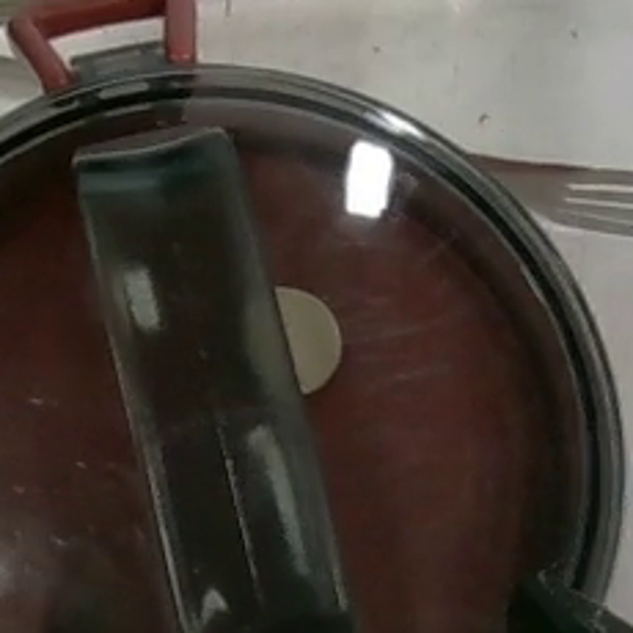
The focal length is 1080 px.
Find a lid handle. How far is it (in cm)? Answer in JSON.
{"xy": [191, 317], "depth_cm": 15.1}
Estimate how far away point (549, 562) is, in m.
0.18
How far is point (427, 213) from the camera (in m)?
0.20
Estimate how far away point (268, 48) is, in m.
0.36
